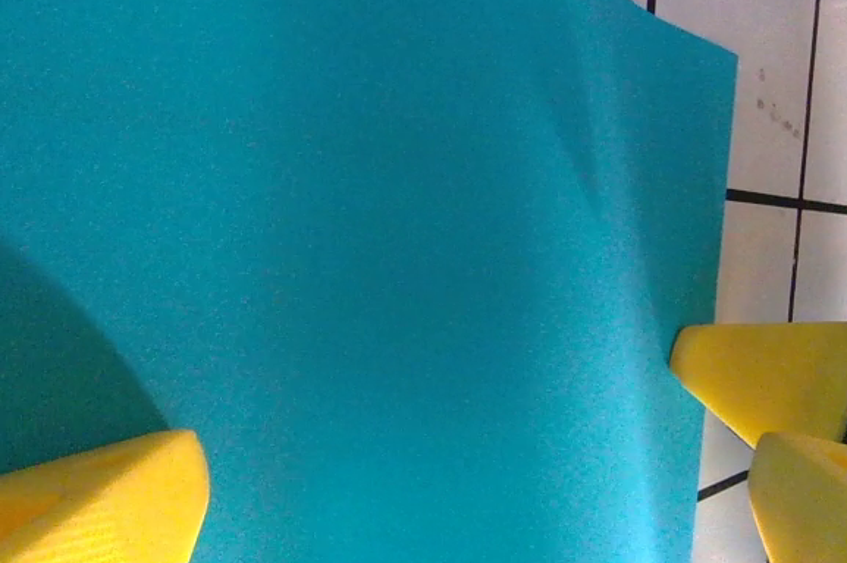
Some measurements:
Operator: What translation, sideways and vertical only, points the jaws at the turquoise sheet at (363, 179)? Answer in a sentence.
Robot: Shift 2.1 cm left and 3.5 cm up.
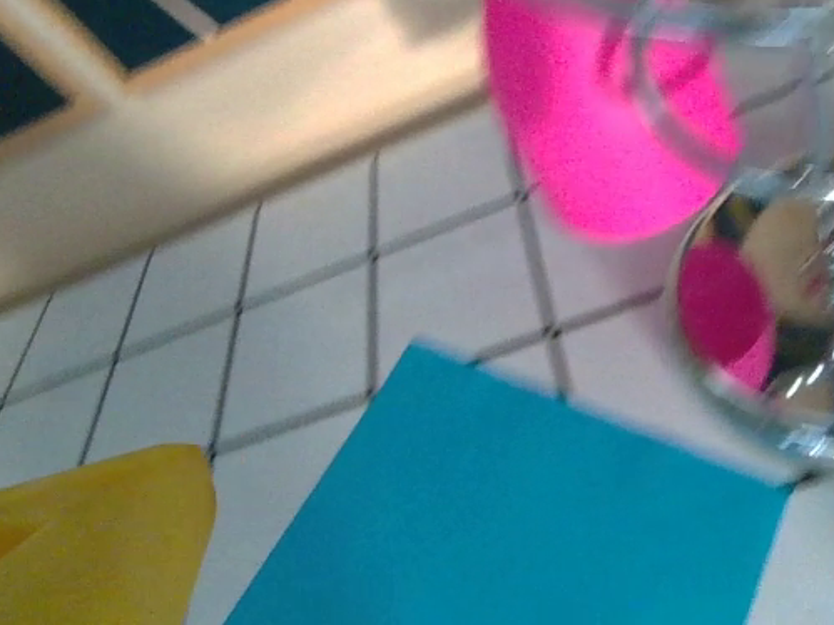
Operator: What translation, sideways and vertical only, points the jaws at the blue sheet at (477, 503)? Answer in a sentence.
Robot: Shift 1.6 cm left and 16.0 cm down.
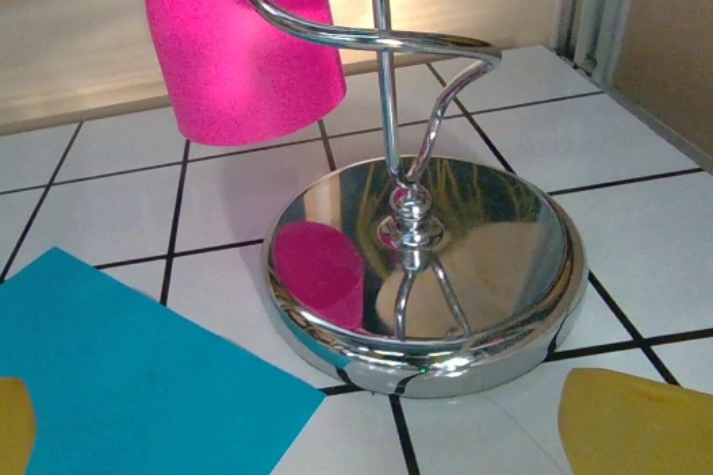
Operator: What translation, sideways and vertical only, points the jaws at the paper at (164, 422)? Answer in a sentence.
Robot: Shift 4.9 cm left and 10.2 cm down.
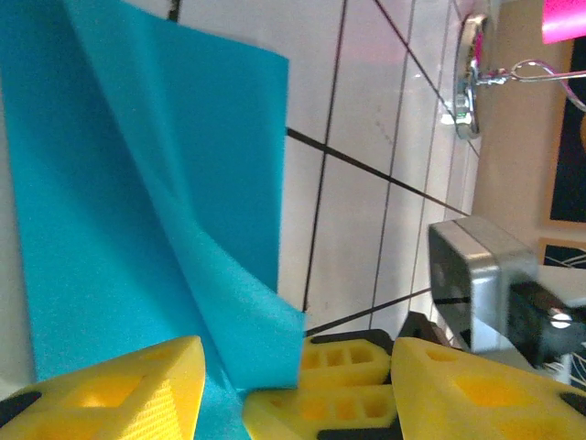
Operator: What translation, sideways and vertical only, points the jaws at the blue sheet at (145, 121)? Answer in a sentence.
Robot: Shift 4.4 cm left and 5.2 cm up.
